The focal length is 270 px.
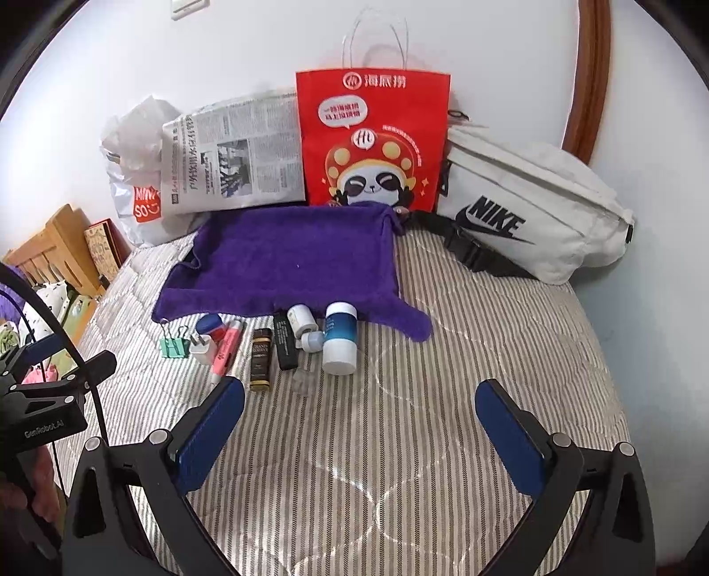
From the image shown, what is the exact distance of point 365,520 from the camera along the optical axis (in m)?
0.187

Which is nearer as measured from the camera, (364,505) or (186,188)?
(364,505)

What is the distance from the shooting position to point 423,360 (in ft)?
0.978

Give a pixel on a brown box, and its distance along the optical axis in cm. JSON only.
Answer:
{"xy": [259, 358], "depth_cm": 29.1}

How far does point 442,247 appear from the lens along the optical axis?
1.419 feet

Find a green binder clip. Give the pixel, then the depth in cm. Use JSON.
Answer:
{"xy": [173, 344], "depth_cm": 29.4}

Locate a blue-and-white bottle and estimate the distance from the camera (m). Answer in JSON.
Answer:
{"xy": [339, 339], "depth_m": 0.281}

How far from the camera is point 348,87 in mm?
311

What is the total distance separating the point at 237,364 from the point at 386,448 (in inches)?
7.58

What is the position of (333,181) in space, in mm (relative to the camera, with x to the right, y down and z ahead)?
(-45, -202, 428)

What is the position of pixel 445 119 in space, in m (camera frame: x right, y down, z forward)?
(0.130, -0.278, 0.335)

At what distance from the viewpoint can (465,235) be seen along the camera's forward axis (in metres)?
0.387

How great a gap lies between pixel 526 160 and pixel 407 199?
217 mm

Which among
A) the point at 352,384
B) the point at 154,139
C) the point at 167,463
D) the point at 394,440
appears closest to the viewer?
the point at 167,463

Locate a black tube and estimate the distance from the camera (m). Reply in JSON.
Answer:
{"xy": [285, 340], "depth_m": 0.306}

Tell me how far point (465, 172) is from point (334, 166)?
0.695ft

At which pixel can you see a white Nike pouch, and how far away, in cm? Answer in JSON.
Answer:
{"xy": [528, 213], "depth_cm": 33.0}

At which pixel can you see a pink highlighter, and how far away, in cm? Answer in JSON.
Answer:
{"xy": [227, 348], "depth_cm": 29.7}

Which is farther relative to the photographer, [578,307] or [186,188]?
[186,188]

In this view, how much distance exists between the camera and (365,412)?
0.261m

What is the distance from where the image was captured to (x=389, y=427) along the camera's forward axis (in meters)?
0.249

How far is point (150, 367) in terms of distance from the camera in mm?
286

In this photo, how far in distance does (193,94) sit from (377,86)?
0.386 metres
